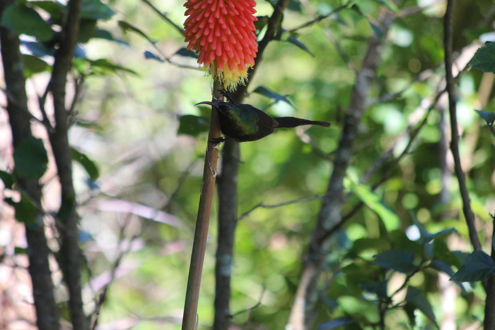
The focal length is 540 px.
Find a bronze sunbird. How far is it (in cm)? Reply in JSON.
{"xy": [252, 121], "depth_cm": 70.8}
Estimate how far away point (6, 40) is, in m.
1.047
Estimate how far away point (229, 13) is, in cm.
70.9
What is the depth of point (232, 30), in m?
0.716
